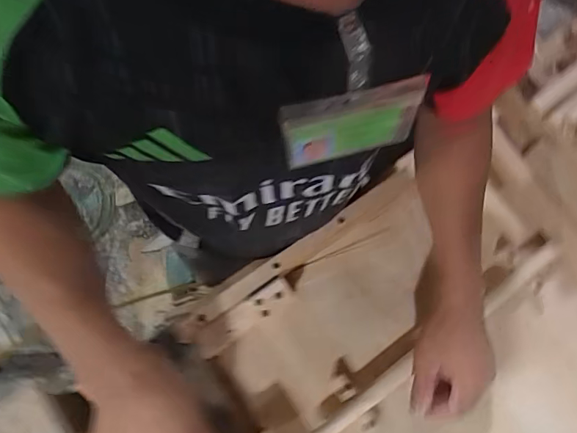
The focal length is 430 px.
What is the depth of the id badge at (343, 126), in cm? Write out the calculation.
Edge pixels: (279, 123), (426, 89)
Physical span ≈ 11.1 cm
Span in pixels = √((426 − 279)² + (123 − 89)²) = 151 px
Distance from the camera = focal length × physical span ÷ span in pixels = 430 × 11.1 ÷ 151 = 31.6 cm
